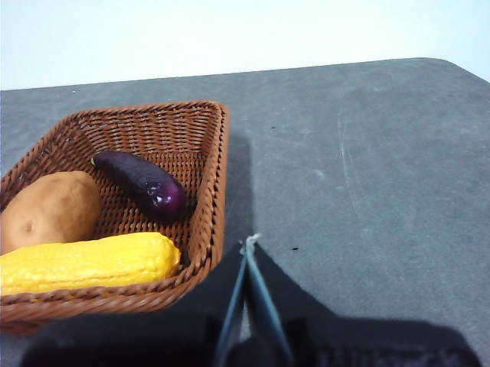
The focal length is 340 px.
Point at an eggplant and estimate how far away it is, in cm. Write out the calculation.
Location: (142, 183)
Endpoints: (128, 196), (157, 166)
Size in pixels = sqrt((157 - 128)^2 + (196 - 166)^2) = 42 px
Actual size: about 3.8 cm
Distance from the camera = focal length * actual size / size in pixels = 340 * 3.8 / 42 = 30.8 cm
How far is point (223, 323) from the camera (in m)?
0.08
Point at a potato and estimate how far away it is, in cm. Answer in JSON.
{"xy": [50, 211], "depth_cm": 25.0}
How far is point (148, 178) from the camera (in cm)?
30.6
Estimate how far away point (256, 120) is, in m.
0.51
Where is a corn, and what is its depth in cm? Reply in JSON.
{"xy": [84, 263], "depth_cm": 21.7}
